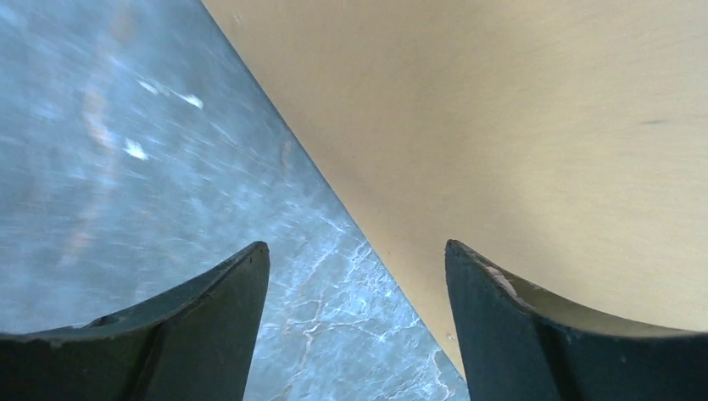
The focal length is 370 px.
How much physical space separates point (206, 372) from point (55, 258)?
0.709 feet

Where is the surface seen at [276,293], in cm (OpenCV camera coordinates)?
(-5.2, 6.3, 24.6)

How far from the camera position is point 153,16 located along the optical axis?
7.20 inches

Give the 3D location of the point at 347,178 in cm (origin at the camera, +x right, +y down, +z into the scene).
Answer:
(-0.4, -1.2, 20.6)

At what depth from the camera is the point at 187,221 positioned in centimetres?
22.6

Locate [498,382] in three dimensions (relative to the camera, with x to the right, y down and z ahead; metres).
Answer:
(0.037, 0.046, 0.092)

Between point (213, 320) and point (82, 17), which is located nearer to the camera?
point (213, 320)

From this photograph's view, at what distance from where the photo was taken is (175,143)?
8.18 inches

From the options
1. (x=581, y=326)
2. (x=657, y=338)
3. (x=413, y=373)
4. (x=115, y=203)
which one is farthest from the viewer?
(x=413, y=373)

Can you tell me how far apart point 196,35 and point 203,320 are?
0.16m

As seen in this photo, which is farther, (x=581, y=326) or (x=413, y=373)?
(x=413, y=373)

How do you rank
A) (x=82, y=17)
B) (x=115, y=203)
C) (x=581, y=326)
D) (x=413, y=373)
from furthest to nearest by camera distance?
(x=413, y=373)
(x=115, y=203)
(x=82, y=17)
(x=581, y=326)

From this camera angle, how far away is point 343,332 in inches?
10.19

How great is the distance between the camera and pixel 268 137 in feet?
0.68

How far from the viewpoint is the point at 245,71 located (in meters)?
0.19

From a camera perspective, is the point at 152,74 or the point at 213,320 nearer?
the point at 213,320

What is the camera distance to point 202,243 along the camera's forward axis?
232 millimetres

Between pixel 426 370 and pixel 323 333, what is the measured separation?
0.276ft

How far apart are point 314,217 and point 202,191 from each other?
0.07 meters

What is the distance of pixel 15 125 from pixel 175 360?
0.21m

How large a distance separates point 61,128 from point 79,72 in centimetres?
3.5

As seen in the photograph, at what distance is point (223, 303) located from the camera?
0.10 meters

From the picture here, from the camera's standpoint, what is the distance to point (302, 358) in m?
0.27
